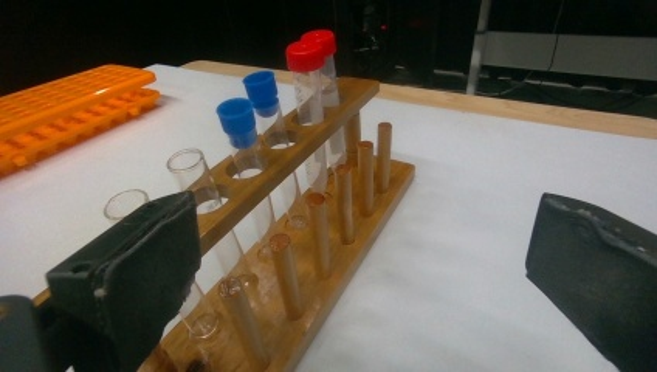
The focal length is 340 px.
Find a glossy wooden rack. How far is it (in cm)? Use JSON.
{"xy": [288, 335], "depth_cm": 17.5}
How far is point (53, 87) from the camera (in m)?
0.447
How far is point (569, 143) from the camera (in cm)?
31.8
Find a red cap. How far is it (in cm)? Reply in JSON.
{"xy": [304, 53], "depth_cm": 17.9}
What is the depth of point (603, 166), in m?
0.284
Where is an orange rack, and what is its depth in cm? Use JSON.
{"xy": [58, 112], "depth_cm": 38.3}
